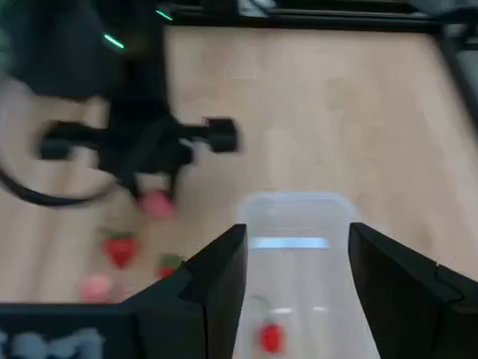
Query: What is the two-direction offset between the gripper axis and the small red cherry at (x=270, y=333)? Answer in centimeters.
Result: It's 0.7 cm to the left and 17.8 cm down in the gripper's frame.
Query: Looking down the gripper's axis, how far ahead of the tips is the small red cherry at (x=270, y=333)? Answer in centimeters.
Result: 13.1 cm along the approach axis.
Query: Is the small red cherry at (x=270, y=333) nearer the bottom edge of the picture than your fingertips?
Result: Yes.
